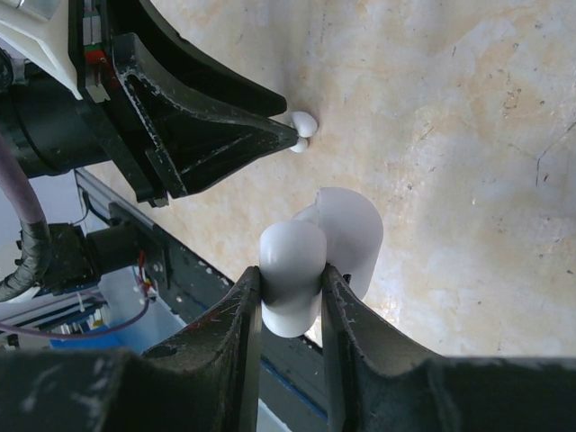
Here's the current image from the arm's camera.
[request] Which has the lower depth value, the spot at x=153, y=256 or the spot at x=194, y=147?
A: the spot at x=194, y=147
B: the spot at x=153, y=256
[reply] A
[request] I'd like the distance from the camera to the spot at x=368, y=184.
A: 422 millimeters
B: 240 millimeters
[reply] B
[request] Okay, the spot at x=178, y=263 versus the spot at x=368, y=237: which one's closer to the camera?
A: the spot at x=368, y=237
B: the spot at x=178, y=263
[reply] A
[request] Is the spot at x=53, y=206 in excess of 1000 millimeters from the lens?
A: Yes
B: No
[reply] B
